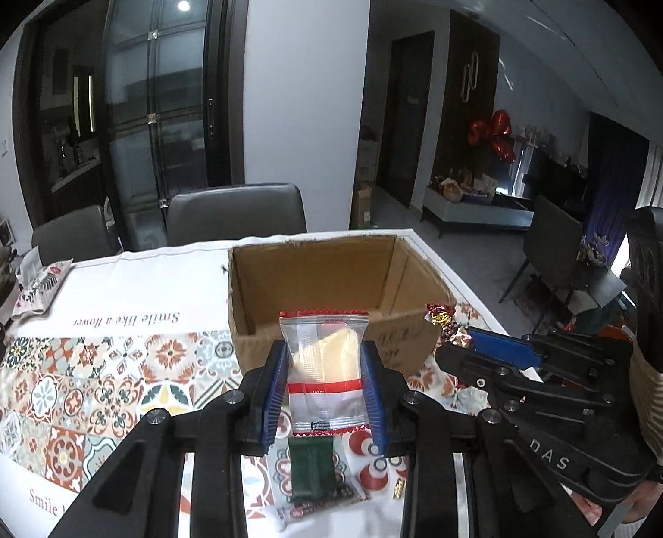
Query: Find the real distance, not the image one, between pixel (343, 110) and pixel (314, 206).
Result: Pixel (343, 110) and pixel (314, 206) are 56.7 centimeters apart.
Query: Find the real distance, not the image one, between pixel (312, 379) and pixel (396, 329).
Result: Pixel (312, 379) and pixel (396, 329) are 15.9 centimeters apart.
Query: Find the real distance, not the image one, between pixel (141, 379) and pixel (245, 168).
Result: Pixel (141, 379) and pixel (245, 168) are 117.3 centimeters apart.
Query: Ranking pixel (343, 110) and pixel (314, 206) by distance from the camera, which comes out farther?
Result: When pixel (343, 110) and pixel (314, 206) are compared by camera distance, the farther is pixel (314, 206).
